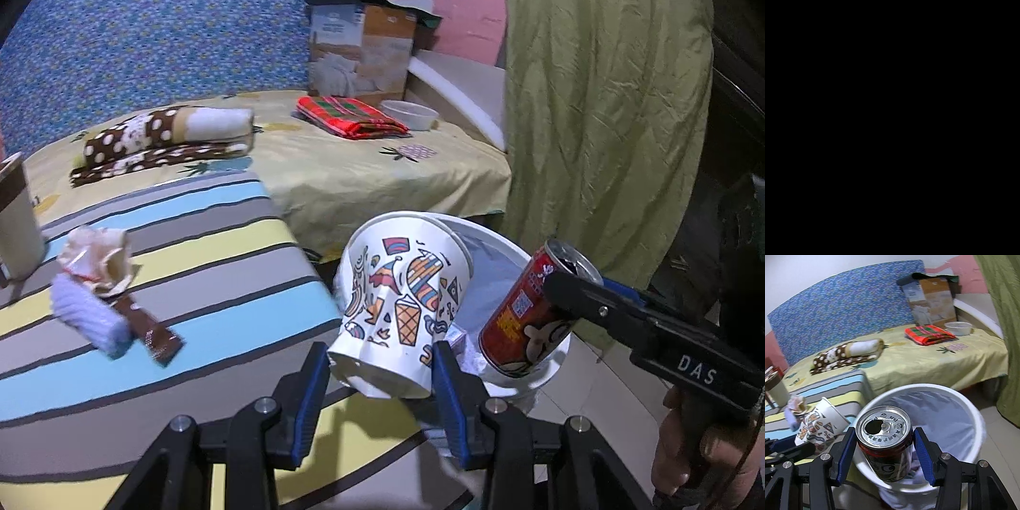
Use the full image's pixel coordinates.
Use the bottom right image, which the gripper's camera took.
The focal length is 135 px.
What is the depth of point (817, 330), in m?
1.254
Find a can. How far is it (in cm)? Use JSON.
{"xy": [887, 442], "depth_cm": 10.3}
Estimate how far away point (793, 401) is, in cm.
35.3
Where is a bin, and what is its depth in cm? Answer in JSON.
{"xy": [970, 405], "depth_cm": 22.0}
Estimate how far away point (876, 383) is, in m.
0.601
